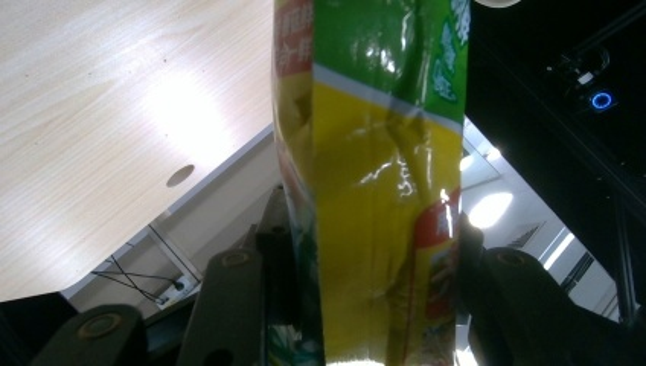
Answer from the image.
Question: Distance of the bag at (x=381, y=191) from the lens in m? A rough figure will do. Digits only.
Answer: 0.06

Question: How far does the camera sit from point (x=637, y=141) in m? A rough figure will do. Digits only.
Answer: 1.19

Question: Tell me which of point (x=380, y=124) and point (x=107, y=49) sits nearer to the lens.
Answer: point (x=380, y=124)

Question: What's the range from the camera to point (x=378, y=285) in m? A rough figure will do. Digits only.
Answer: 0.07

Question: whats closer to the camera point (x=471, y=310) or point (x=249, y=174)
Answer: point (x=471, y=310)

Question: Need depth of point (x=616, y=113) from the camera. Measure in m. A rough figure will do. Digits only.
Answer: 1.19

